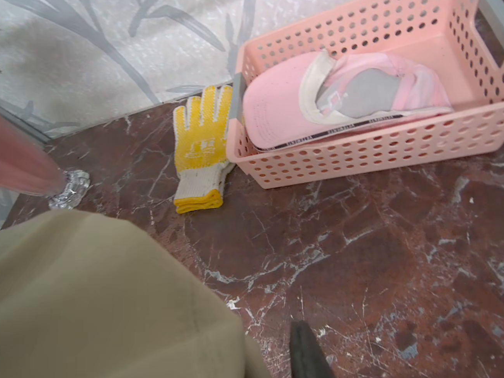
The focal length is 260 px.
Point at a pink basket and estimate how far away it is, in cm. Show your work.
Pixel: (416, 18)
Edges: (349, 3), (409, 165)
Size in pixels = sqrt((409 - 349)^2 + (165 - 3)^2) = 173 px
Actual size ≈ 22.0 cm
Distance from the camera = focal length * actual size / size in pixels = 260 * 22.0 / 173 = 33.1 cm
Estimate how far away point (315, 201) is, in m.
0.326
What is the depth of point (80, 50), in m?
0.505
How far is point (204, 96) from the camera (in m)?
0.483
